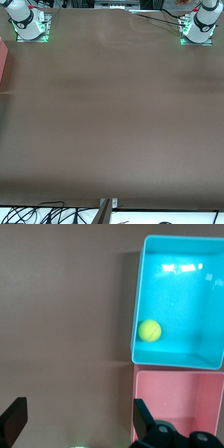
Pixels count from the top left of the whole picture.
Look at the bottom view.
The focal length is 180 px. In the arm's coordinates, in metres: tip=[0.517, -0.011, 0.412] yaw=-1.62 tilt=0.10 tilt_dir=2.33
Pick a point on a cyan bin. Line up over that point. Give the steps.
Cyan bin: pixel (223, 317)
Going straight down, the gripper lands at: (97, 331)
Error right in the image ≈ 0.313 m
Error up in the image ≈ 0.047 m
Image right, in the arm's axes = (cos(yaw), sin(yaw)) = (cos(-1.62), sin(-1.62)) = (-0.049, -0.999)
Image up, in the arm's axes = (-sin(yaw), cos(yaw)) = (0.999, -0.049)
Move = error right × image right + error up × image up = 0.313 × (-0.049, -0.999) + 0.047 × (0.999, -0.049) = (0.032, -0.315) m
Target = tip + move = (0.517, -0.011) + (0.032, -0.315) = (0.549, -0.326) m
Distance to move = √(0.032² + (-0.315)²) = 0.317 m
Lined up to begin with (within 0.02 m)? 0.317 ≥ 0.02, so no
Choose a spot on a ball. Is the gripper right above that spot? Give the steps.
Ball: pixel (149, 330)
Going straight down, the gripper lands at: (97, 331)
Error right in the image ≈ 0.142 m
Error up in the image ≈ 0.011 m
Image right, in the arm's axes = (cos(yaw), sin(yaw)) = (cos(-1.62), sin(-1.62)) = (-0.049, -0.999)
Image up, in the arm's axes = (-sin(yaw), cos(yaw)) = (0.999, -0.049)
Move = error right × image right + error up × image up = 0.142 × (-0.049, -0.999) + 0.011 × (0.999, -0.049) = (0.004, -0.142) m
Target = tip + move = (0.517, -0.011) + (0.004, -0.142) = (0.521, -0.153) m
Distance to move = √(0.004² + (-0.142)²) = 0.142 m
Lined up (within 0.02 m)? 0.142 ≥ 0.02, so no
